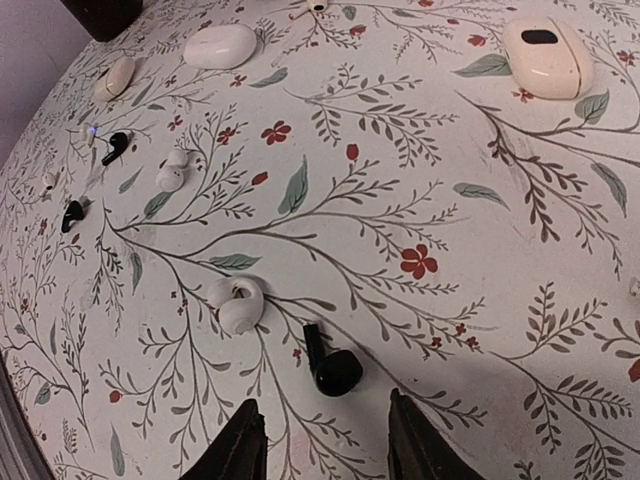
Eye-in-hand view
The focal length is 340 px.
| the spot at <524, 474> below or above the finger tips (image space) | below |
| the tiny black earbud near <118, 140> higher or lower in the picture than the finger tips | higher |
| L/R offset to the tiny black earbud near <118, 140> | left: 16.0 cm |
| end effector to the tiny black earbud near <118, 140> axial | 17.8 cm |
